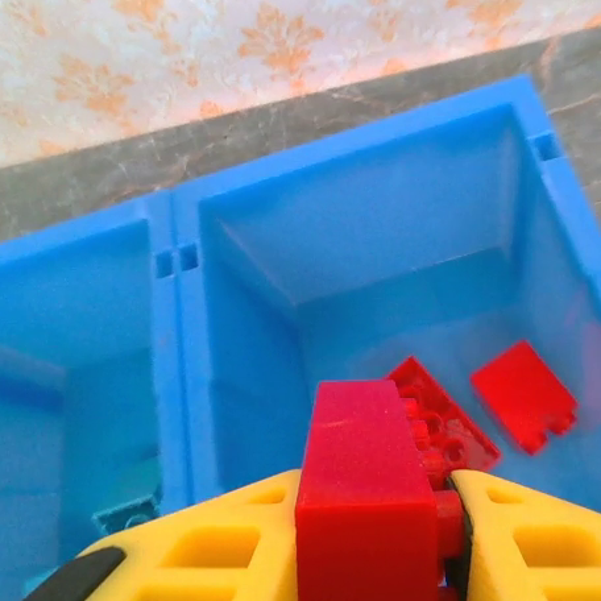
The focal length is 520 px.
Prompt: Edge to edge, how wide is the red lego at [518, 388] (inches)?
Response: 1.3 inches

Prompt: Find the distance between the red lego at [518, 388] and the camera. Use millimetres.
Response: 233 millimetres

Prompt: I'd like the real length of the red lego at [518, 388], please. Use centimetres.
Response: 4.5 centimetres

